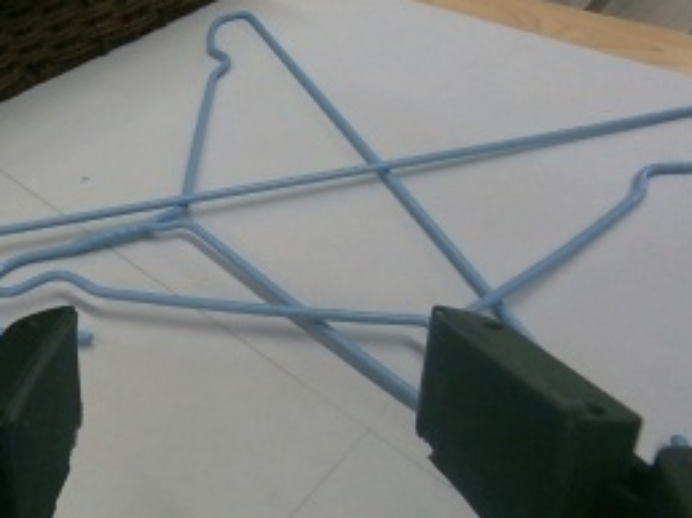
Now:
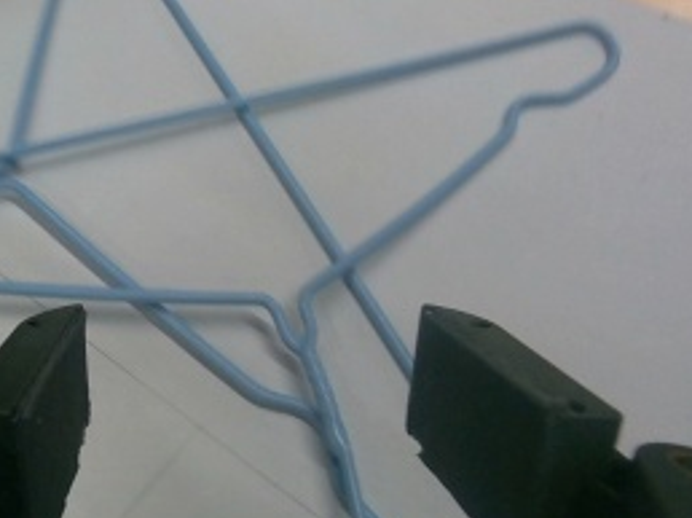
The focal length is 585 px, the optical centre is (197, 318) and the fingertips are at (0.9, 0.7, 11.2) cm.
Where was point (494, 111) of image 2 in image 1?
[624, 177]
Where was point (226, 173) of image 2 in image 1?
[374, 221]
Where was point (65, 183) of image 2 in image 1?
[231, 225]
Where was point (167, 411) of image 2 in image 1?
[336, 414]
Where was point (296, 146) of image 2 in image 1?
[437, 201]
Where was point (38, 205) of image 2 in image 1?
[209, 240]
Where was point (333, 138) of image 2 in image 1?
[471, 196]
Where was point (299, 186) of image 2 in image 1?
[443, 233]
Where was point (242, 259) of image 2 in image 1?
[395, 290]
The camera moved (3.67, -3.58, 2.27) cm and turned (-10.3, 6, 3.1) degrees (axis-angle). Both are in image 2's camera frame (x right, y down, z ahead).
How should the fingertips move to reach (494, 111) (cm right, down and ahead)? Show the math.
Same point in image 1: (624, 177)
Lens distortion: small
Corrected for the turn = (624, 177) rotated by (10.3, -6, -3.1) degrees = (549, 52)
Parallax in y = 52 − 111 = -59 px
Pixels from centre = 52 − 318 = -266 px
Depth = (focal length × move down − pixels from centre × move ahead) ÷ parallax = (585 × (-3.58) − (-266) × 2.27) ÷ (-59) = (-2094.3 − (-603.82)) ÷ (-59) = -1490.48 ÷ (-59) = 25.3 cm
Right of the camera ≈ 13.0 cm
Down from the camera ≈ -9.0 cm
From the fingertips = (right, down, depth) − fingertips = (13.0, -9.0, 25.3) − (0.9, 0.7, 11.2) = (12.1, -9.7, 14.1) cm
Between the fingers? no
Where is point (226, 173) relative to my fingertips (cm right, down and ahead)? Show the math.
Same point in image 1: (374, 221)
Lens distortion: small
Corrected for the turn = (374, 221) rotated by (10.3, -6, -3.1) degrees = (307, 104)
Parallax in x = 307 − 226 = 81 px
Pixels from centre = 307 − 197 = 110 px
Depth = (focal length × move right − pixels from centre × move ahead) ÷ parallax = (585 × 3.67 − 110 × 2.27) ÷ 81 = (2146.95 − 249.7) ÷ 81 = 1897.25 ÷ 81 = 23.4 cm
Right of the camera = (x − centre x) × depth ÷ focal length = (226 − 197) × 23.4 ÷ 585 = 1.2 cm
Down from the camera = (y − centre y) × depth ÷ focal length = (173 − 318) × 23.4 ÷ 585 = -5.8 cm
From the fingertips = (right, down, depth) − fingertips = (1.2, -5.8, 23.4) − (0.9, 0.7, 11.2) = (0.3, -6.5, 12.2) cm
Between the fingers? no
